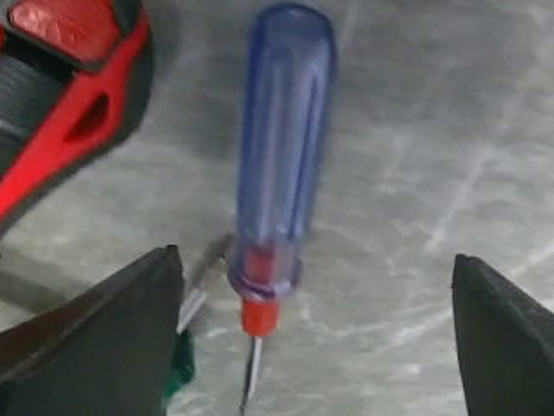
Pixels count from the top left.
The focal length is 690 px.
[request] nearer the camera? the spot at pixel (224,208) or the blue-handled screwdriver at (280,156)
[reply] The blue-handled screwdriver at (280,156)
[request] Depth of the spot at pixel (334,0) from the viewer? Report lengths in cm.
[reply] Approximately 14.1 cm
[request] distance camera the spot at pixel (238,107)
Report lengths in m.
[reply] Approximately 0.161 m
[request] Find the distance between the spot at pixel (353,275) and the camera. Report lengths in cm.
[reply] Approximately 21.1 cm
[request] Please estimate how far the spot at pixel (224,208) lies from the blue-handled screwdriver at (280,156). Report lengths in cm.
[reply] Approximately 3.7 cm
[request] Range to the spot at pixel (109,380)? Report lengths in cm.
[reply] Approximately 10.6 cm
